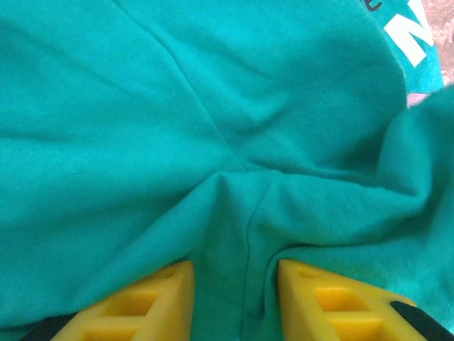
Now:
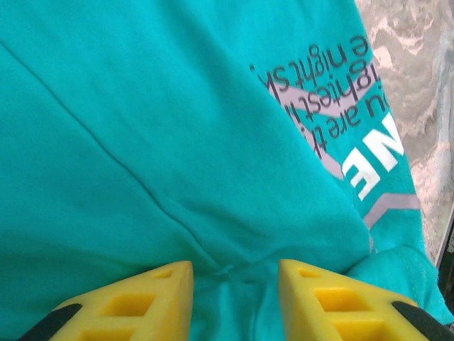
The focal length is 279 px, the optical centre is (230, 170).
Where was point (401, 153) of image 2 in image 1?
[430, 44]
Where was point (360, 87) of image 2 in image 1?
out of view
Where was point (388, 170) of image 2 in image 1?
[414, 64]
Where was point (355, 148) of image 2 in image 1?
hidden
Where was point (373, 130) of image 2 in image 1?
[397, 15]
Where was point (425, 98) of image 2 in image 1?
out of view
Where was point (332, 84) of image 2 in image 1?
out of view
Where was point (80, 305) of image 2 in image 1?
on the gripper
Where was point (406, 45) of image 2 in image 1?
out of view
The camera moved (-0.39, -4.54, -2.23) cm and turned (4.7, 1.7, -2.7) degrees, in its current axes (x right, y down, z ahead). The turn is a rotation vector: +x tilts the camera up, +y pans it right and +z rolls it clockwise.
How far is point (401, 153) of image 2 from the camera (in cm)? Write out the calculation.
Match in image 1: (430, 44)
Lens distortion: small
Without the rotation = (430, 44) rotated by (-4.7, -1.7, 2.7) degrees = (417, 82)
Shift in y = 82 − 153 = -71 px
Pixels from centre = 82 − 170 = -88 px
Depth = (focal length × move down − pixels from centre × move ahead) / shift = (279 × (-4.54) − (-88) × (-2.23)) / (-71) = (-1266.66 − 196.24) / (-71) = -1462.9 / (-71) = 20.6 cm
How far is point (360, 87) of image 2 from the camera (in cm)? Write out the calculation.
Match in image 1: out of view, so can't triangulate
Estimated depth ≈ 19.1 cm
